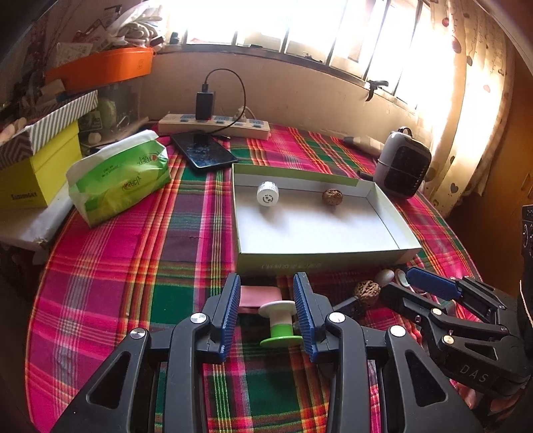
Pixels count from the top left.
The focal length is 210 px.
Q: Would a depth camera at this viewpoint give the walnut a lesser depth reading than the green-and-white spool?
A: No.
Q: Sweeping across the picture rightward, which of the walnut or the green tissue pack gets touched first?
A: The green tissue pack.
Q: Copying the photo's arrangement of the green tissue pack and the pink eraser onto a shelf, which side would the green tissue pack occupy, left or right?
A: Left.
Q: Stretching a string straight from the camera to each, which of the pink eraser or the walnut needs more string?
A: The walnut.
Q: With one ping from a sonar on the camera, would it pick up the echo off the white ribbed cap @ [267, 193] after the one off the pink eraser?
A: Yes.
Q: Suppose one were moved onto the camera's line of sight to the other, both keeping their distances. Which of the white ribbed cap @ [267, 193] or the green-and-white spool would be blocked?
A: The white ribbed cap.
